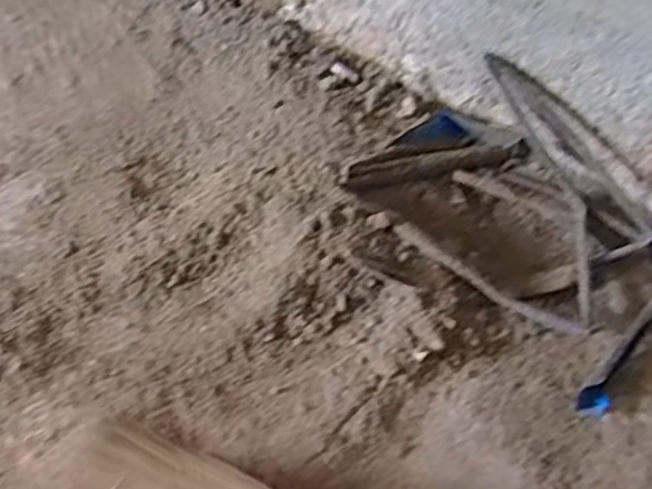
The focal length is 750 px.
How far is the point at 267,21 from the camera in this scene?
91.4 centimetres

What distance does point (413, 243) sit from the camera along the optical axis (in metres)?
0.728

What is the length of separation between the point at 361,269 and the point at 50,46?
1.599 ft

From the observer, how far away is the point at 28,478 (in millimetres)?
559

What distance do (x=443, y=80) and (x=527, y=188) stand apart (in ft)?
0.514

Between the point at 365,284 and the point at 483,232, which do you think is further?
the point at 483,232

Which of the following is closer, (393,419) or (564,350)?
(393,419)

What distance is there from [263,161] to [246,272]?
0.423ft

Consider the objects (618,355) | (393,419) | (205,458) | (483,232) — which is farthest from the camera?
(483,232)

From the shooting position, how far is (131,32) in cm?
91.5

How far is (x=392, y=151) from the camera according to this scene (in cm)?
80.7

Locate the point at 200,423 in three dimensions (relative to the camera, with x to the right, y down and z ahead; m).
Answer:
(-0.104, 0.148, 0.616)

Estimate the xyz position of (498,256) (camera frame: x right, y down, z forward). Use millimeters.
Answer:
(182, 13, 798)

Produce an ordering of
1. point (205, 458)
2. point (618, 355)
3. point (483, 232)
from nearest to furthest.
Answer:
point (205, 458) < point (618, 355) < point (483, 232)

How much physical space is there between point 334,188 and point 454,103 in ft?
0.744

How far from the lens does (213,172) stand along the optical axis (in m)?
0.775

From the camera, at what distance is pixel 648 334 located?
74.9 cm

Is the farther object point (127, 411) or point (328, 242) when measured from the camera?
point (328, 242)

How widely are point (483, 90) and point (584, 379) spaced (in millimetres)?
338

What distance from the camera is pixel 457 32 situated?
2.692 feet

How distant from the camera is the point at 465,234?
794 mm

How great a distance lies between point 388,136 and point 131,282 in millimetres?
322

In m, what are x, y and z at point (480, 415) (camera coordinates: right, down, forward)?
(0.137, 0.151, 0.670)
